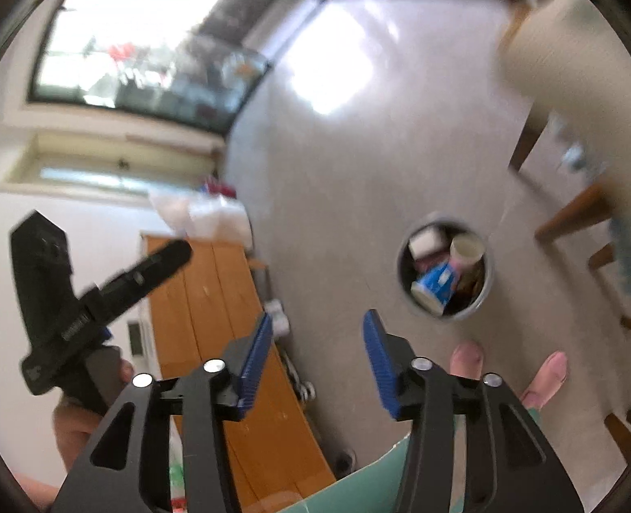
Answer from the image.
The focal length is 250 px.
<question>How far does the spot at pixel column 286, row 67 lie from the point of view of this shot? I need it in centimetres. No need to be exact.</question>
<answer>About 150 cm.</answer>
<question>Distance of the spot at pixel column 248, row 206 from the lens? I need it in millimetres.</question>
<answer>1606 mm.</answer>
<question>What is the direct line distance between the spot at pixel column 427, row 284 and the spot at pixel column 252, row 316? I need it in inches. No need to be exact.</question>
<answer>Just about 32 in.</answer>
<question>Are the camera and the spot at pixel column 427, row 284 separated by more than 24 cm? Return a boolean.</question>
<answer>true</answer>
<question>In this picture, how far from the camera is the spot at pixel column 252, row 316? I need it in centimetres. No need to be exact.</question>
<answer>The depth is 109 cm.</answer>
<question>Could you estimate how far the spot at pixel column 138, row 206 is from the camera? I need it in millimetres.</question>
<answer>That's 1421 mm.</answer>
